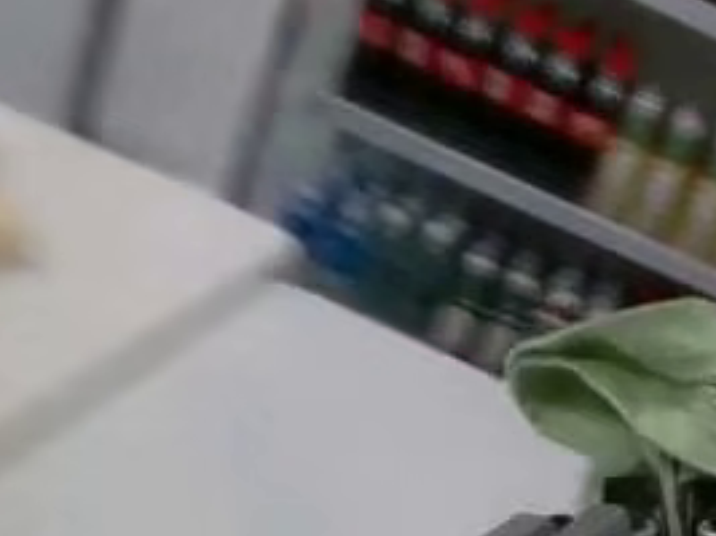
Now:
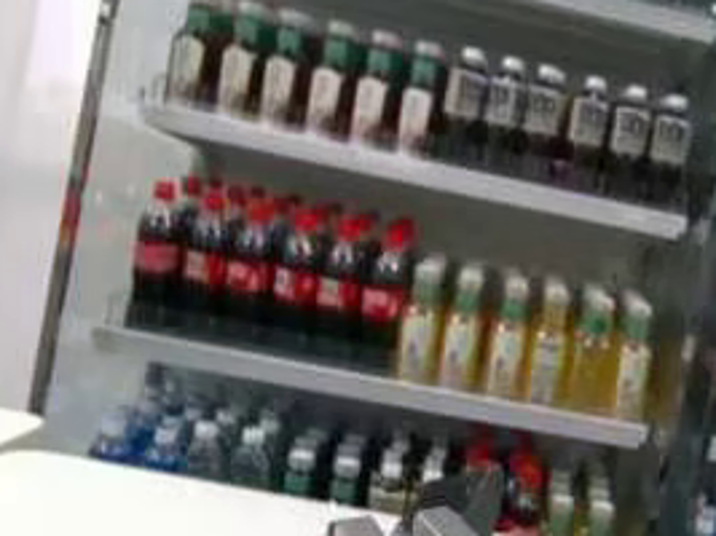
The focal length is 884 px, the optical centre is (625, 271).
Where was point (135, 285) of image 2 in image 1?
[354, 54]
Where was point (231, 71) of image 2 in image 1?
out of view
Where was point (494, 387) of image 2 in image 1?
[685, 243]
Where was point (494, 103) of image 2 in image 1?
out of view
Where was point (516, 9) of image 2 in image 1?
out of view
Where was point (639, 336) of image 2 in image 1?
out of view
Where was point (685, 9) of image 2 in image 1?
out of view
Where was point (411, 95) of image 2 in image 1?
out of view
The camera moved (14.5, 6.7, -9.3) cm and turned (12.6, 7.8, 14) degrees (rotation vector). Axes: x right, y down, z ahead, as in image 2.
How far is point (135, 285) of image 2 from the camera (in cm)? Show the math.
Same point in image 1: (354, 54)
Lens distortion: small
Without the rotation = (354, 54) rotated by (-12.6, -7.8, -14) degrees = (201, 333)
Disparity in x = 201 - 135 = 66 px
Pixels from centre = 201 - 625 = -424 px
Depth = (focal length × move right - pixels from centre × move ahead) / disparity = (884 × 14.5 - (-424) × (-9.3)) / 66 = (12818 - 3943.2) / 66 = 8874.8 / 66 = 134.5 cm
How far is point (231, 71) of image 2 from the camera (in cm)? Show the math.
Same point in image 1: out of view, so can't triangulate
Depth ≈ 136.8 cm
